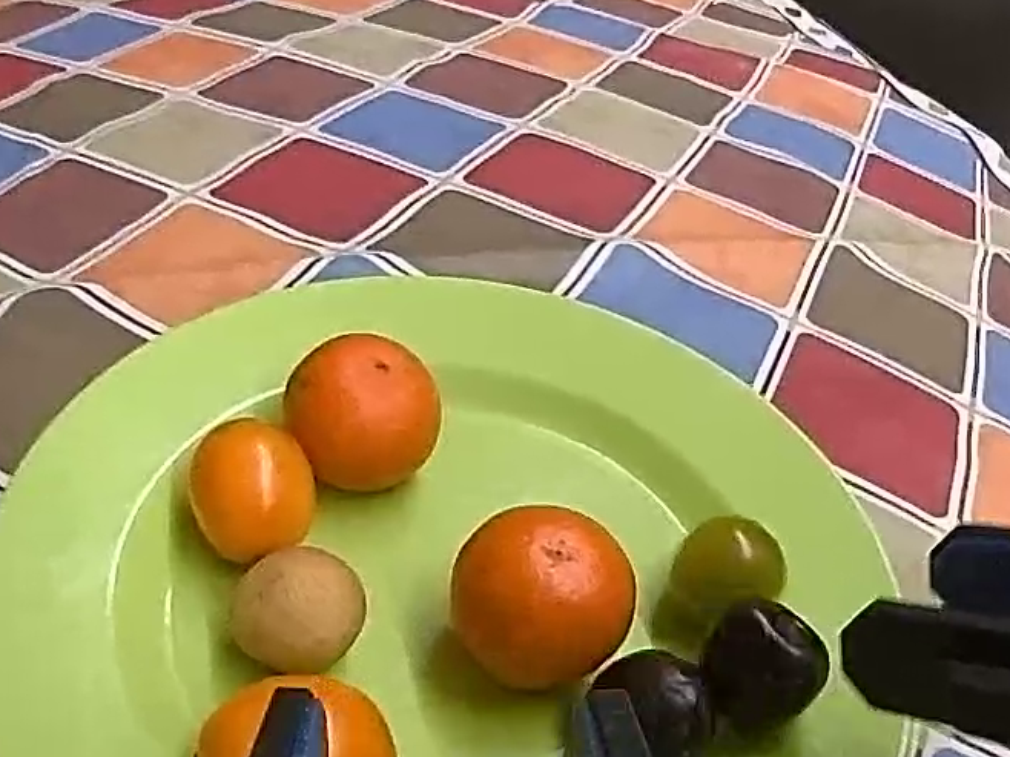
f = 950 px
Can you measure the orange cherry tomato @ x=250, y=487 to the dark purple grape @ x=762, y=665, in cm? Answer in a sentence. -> Taking depth into account, the orange cherry tomato @ x=250, y=487 and the dark purple grape @ x=762, y=665 are 11.9 cm apart.
